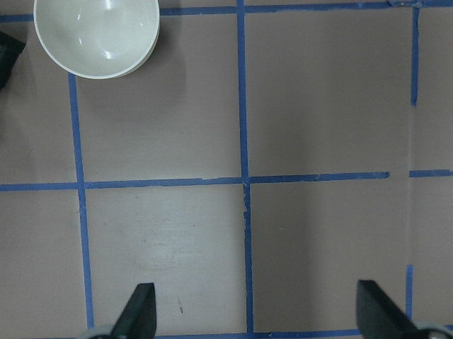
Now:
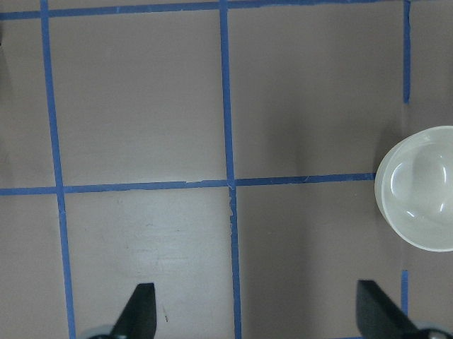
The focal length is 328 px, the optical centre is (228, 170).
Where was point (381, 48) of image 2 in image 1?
[391, 53]
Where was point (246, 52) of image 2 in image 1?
[262, 55]
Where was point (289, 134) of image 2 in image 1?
[301, 134]
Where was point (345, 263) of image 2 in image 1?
[353, 258]
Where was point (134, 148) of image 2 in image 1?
[152, 146]
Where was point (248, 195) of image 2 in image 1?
[262, 192]
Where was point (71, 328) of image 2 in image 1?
[89, 318]
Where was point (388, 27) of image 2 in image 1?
[398, 33]
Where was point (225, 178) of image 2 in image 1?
[240, 175]
